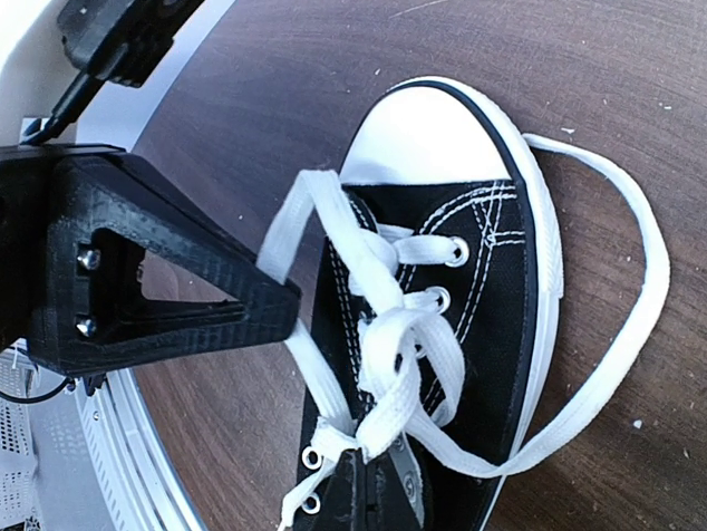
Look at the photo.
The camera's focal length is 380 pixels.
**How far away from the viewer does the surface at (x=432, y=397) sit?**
roughly 10.8 cm

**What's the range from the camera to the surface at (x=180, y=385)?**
roughly 23.0 cm

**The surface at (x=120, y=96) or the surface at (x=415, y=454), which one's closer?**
the surface at (x=415, y=454)

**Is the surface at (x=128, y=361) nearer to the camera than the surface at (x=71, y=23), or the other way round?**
the surface at (x=71, y=23)

